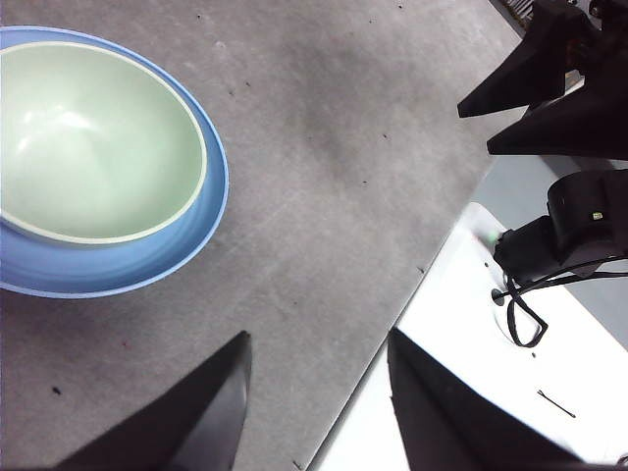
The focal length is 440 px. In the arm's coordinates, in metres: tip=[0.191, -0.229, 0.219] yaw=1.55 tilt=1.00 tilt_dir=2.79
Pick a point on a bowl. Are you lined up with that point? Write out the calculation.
Bowl: at (93, 137)
Spot straight below the gripper: (175, 441)
Offset right in the image ≈ -0.091 m
Offset up in the image ≈ 0.169 m
Image right, in the arm's axes = (cos(yaw), sin(yaw)) = (cos(1.55), sin(1.55)) = (0.021, 1.000)
Image up, in the arm's axes = (-sin(yaw), cos(yaw)) = (-1.000, 0.021)
Move = offset right × image right + offset up × image up = -0.091 × (0.021, 1.000) + 0.169 × (-1.000, 0.021) = (-0.171, -0.087) m
Goal = tip + move = (0.191, -0.229) + (-0.171, -0.087) = (0.020, -0.316) m
Distance to move = √((-0.171)² + (-0.087)²) = 0.192 m
Lined up (within 0.02 m)? 0.192 ≥ 0.02, so no
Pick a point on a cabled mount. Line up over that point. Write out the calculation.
Cabled mount: at (569, 236)
Spot straight below the gripper: (175, 441)
Offset right in the image ≈ 0.309 m
Offset up in the image ≈ 0.180 m
Image right, in the arm's axes = (cos(yaw), sin(yaw)) = (cos(1.55), sin(1.55)) = (0.021, 1.000)
Image up, in the arm's axes = (-sin(yaw), cos(yaw)) = (-1.000, 0.021)
Move = offset right × image right + offset up × image up = 0.309 × (0.021, 1.000) + 0.180 × (-1.000, 0.021) = (-0.174, 0.313) m
Goal = tip + move = (0.191, -0.229) + (-0.174, 0.313) = (0.017, 0.084) m
Distance to move = √((-0.174)² + 0.313²) = 0.358 m
Already lined up (within 0.02 m)? 0.358 ≥ 0.02, so no
